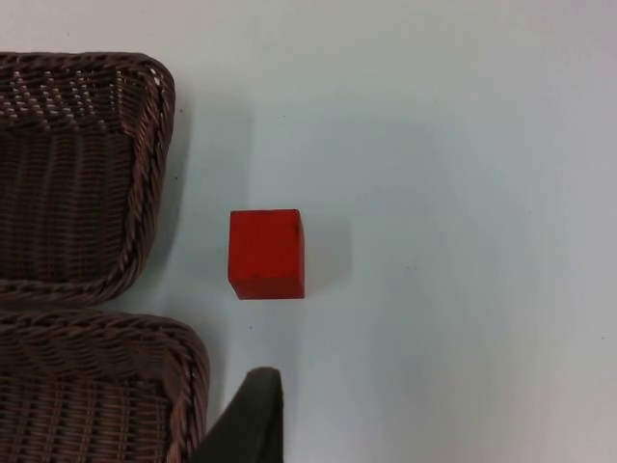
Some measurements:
### Give me the range from the camera to the red cube. Reply in plain English.
The distance between the lens and the red cube is 15.4 inches.

### Determine whether the red cube is narrower than 1 inch.
no

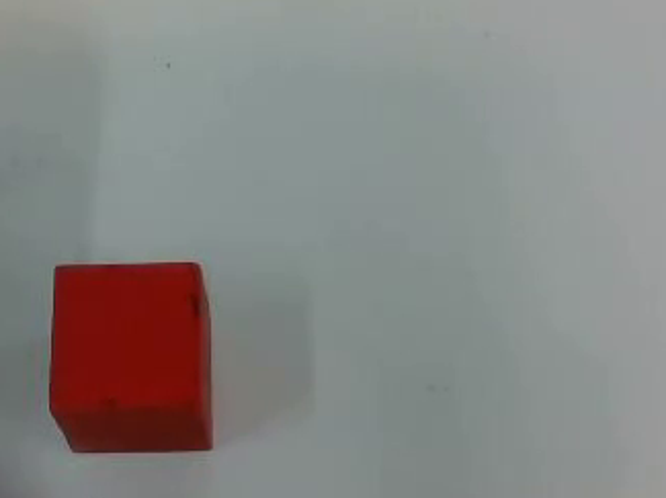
### Give me the range from the camera to the red cube. Reply in plain English.
The distance between the lens and the red cube is 15.4 inches.

